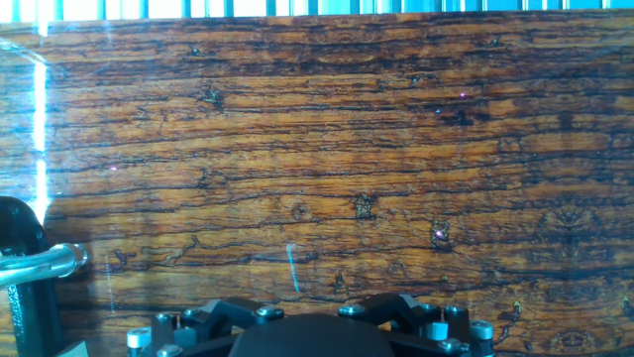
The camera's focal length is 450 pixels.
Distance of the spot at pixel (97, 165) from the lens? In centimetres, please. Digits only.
41.8
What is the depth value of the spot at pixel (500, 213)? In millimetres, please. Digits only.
424
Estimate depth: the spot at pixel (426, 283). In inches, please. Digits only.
16.6
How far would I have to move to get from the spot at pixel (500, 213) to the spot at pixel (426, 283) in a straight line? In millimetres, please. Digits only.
96
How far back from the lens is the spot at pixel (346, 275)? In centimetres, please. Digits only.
42.2
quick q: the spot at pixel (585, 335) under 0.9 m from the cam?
Yes.
